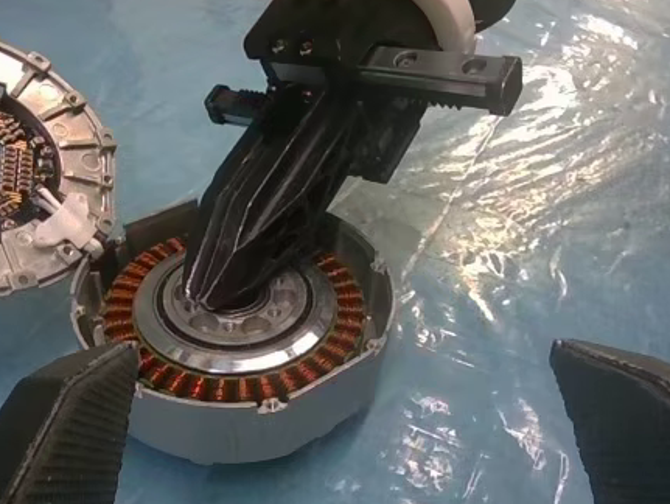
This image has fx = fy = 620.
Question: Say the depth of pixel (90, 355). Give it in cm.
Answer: Depth: 9 centimeters.

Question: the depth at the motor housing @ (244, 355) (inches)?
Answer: Maybe 6 inches.

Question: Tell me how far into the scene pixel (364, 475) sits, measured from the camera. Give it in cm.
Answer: Somewhere near 17 centimeters.

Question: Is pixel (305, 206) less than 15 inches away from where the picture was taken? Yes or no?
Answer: Yes.

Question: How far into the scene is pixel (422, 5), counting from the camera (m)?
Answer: Approximately 0.18 meters.

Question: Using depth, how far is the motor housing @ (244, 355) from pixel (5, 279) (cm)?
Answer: Just about 7 centimeters.

